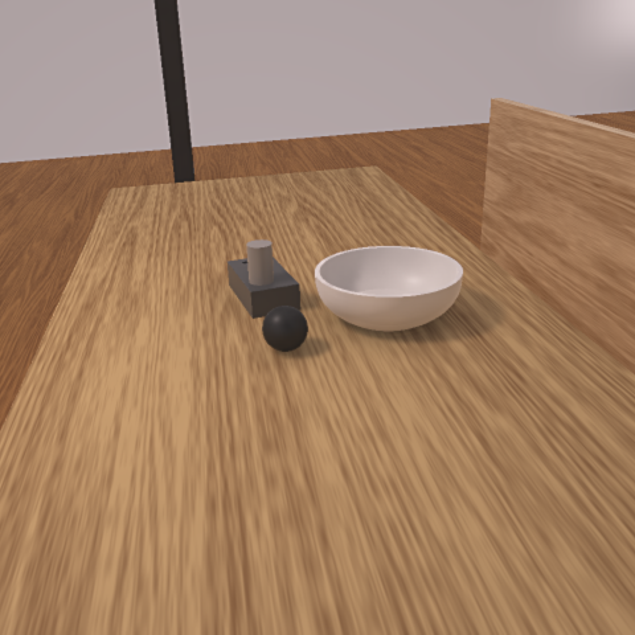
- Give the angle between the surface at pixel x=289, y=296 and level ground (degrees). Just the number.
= 90
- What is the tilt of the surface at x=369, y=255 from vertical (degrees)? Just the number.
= 6
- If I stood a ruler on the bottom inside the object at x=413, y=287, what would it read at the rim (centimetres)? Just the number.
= 4
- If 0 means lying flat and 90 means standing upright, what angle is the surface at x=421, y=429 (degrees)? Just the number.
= 0
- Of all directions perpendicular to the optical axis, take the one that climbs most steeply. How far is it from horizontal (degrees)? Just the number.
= 66
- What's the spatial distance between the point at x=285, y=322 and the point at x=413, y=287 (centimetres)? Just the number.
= 19
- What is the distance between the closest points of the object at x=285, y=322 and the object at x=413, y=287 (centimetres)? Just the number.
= 3
